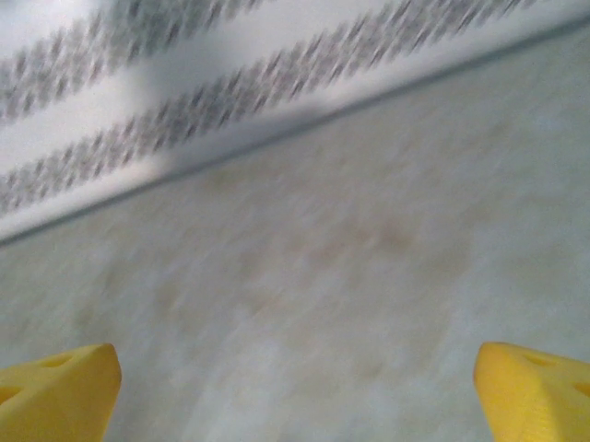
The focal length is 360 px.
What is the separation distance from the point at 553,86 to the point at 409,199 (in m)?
0.22

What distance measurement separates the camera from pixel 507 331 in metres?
0.29

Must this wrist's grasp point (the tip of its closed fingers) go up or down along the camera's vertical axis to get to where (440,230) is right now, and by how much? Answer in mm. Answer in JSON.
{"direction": "up", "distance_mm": 30}

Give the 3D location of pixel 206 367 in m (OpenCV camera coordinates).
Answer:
(-0.090, 0.146, 0.369)

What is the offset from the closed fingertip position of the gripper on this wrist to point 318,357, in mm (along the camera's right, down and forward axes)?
(21, 87, 240)

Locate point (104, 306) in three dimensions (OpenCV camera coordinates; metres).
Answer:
(-0.253, 0.108, 0.478)

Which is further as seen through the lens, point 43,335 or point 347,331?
point 43,335

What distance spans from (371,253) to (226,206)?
22.3cm

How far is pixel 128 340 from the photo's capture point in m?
0.43

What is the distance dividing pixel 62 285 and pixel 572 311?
24.52 inches

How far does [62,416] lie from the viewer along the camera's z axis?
0.237ft

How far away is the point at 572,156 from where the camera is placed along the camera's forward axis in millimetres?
357

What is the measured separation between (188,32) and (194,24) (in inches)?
0.54

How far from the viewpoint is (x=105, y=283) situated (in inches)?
19.84

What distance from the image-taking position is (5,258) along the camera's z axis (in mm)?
647

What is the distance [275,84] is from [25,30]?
0.31 m

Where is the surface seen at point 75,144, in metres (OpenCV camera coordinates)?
(-0.344, -0.126, 0.561)

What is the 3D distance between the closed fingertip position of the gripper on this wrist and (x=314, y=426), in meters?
0.25

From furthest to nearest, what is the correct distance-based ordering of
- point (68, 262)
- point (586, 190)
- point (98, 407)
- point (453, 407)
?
point (68, 262)
point (586, 190)
point (453, 407)
point (98, 407)

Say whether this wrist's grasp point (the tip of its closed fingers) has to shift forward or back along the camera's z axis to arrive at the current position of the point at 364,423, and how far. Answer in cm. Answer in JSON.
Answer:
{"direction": "forward", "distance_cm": 19.5}

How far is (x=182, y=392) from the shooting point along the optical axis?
0.36 metres

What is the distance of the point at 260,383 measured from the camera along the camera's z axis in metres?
0.34

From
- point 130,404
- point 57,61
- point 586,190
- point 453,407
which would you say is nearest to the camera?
point 453,407

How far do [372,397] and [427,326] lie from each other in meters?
0.08

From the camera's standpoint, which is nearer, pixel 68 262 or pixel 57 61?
pixel 57 61

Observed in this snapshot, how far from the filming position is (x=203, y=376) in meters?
0.36

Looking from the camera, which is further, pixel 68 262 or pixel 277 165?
pixel 68 262
